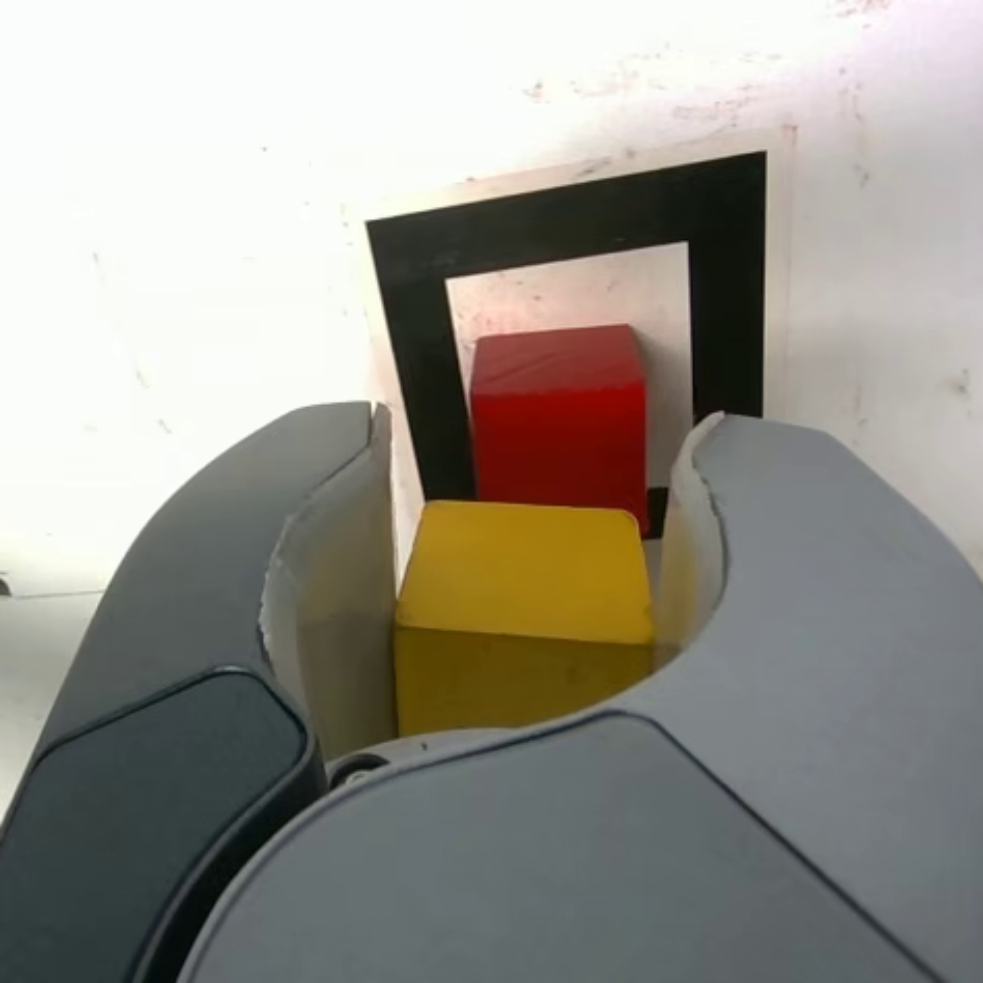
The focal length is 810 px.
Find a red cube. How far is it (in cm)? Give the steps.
Location: (558, 411)
Opposite edges: (471, 426), (646, 426)
Span in the image = 646 - 471 = 175 px
True span ≈ 3.9 cm
Distance = focal length · true span / span in the image = 810 · 3.9 / 175 = 18.1 cm
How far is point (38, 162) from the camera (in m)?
0.215
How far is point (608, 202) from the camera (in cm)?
19.8
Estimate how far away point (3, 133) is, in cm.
21.3
